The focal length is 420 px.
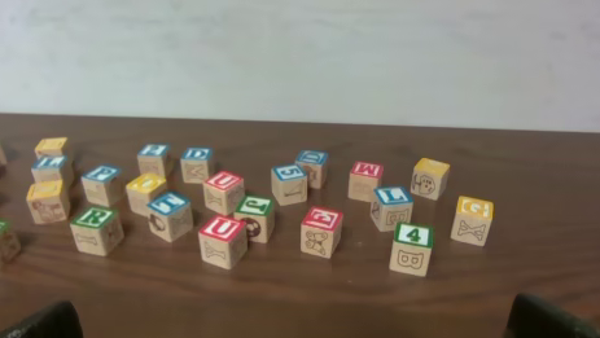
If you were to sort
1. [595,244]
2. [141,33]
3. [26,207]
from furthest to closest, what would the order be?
[141,33] → [26,207] → [595,244]

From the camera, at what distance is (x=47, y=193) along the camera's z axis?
1.286 ft

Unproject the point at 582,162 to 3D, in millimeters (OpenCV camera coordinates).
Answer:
(347, -8, 525)

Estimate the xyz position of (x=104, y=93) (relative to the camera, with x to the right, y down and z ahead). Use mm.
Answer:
(-296, -113, 627)

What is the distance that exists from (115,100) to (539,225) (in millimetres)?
579

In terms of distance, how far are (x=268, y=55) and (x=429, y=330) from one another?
418 millimetres

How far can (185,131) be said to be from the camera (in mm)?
595

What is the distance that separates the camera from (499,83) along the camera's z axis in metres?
0.583

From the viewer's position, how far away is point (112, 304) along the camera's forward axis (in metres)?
0.314

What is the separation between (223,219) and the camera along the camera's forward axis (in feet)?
1.183

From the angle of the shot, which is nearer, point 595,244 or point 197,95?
point 595,244

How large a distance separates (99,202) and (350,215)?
25.9 cm

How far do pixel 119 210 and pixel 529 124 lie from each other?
552 millimetres

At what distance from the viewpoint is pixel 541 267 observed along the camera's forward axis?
0.360 metres

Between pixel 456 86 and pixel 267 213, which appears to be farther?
pixel 456 86

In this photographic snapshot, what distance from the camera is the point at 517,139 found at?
58.3 cm

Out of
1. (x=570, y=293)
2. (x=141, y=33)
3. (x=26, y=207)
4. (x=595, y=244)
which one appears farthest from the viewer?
(x=141, y=33)

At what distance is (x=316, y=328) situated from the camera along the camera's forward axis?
299mm

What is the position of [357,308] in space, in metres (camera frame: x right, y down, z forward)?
(0.043, 0.106, 0.316)

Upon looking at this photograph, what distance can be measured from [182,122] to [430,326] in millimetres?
459

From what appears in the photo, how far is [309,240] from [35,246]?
0.820 ft

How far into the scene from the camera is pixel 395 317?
309 millimetres

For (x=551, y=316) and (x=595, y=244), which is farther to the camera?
(x=595, y=244)
